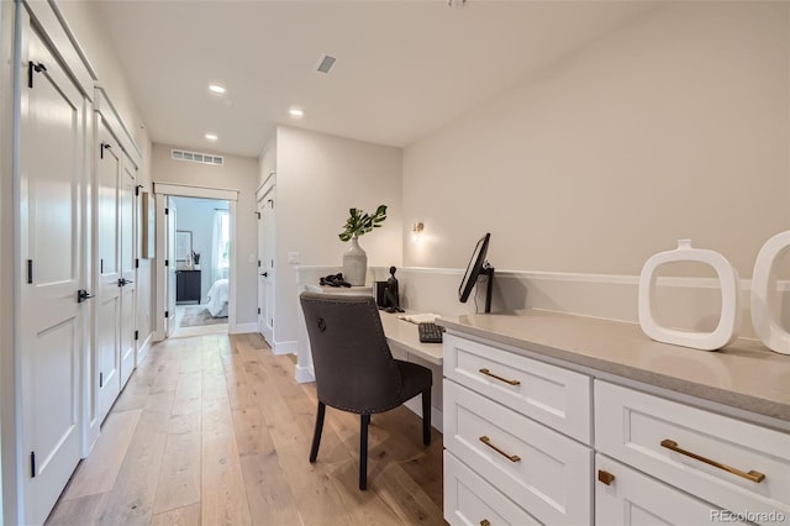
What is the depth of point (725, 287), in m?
0.926
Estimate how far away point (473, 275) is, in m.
1.556
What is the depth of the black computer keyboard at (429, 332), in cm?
153.3
